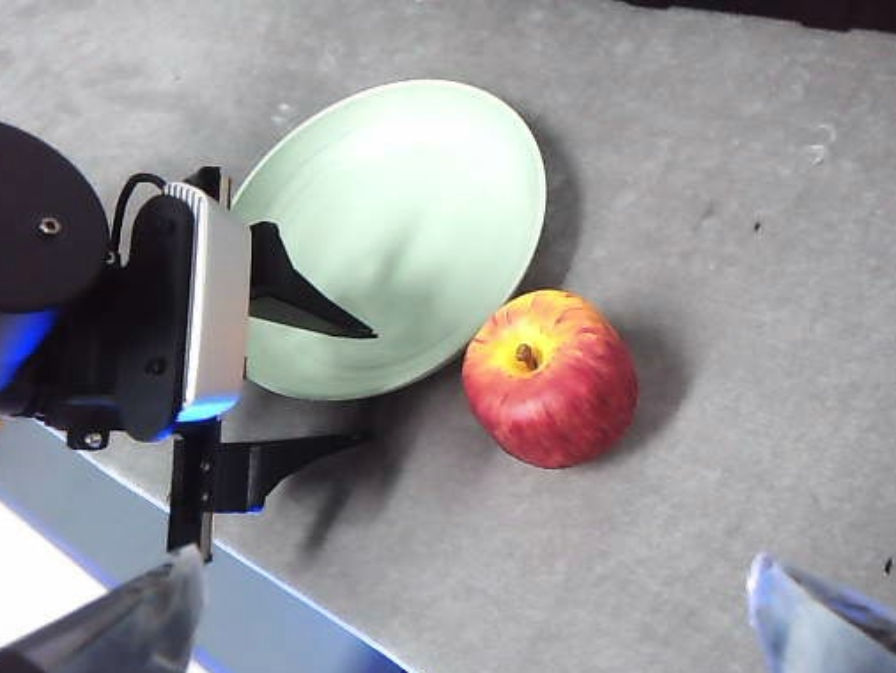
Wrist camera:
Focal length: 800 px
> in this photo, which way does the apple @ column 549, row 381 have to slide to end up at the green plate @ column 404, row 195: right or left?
Left
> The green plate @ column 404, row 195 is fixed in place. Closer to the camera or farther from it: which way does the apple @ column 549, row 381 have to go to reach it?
Farther
